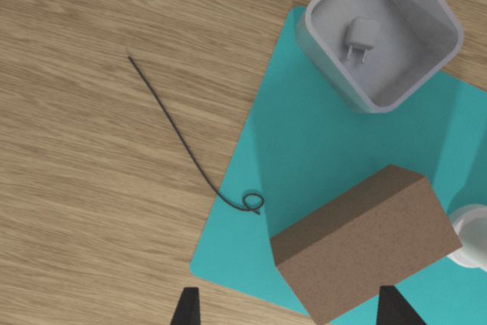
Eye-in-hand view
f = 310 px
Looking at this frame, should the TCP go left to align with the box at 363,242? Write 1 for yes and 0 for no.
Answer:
0
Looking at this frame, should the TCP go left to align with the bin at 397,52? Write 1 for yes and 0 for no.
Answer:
0
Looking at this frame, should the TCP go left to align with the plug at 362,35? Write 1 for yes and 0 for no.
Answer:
0
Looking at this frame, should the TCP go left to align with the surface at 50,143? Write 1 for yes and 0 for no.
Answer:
1
